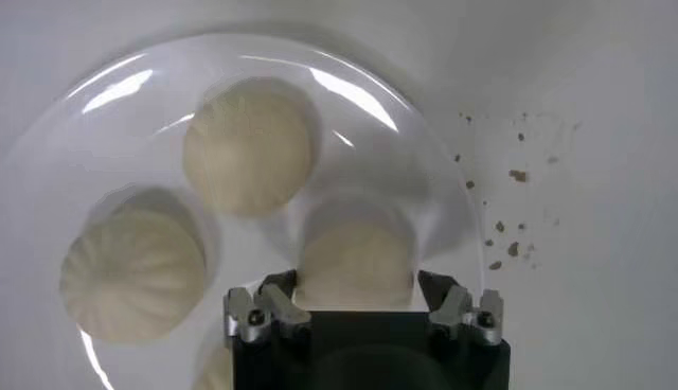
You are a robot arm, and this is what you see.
Please compute the straight-line distance between the plate located at x=118, y=127 and point x=51, y=128. (in mm) No need to be exact. 36
Tell me the distance between the camera and point x=427, y=118. (in mm) No need to be exact. 252
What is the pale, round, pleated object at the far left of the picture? It looks like a steamed bun.
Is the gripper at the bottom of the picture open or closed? The gripper is open, with its two fingers spread apart.
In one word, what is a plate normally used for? Serving
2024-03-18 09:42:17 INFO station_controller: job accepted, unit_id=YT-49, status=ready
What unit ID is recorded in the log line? The unit ID is YT-49.
Checking: how far is the plate located at x=118, y=127 from my camera right now? (in mm) No need to be exact. 217
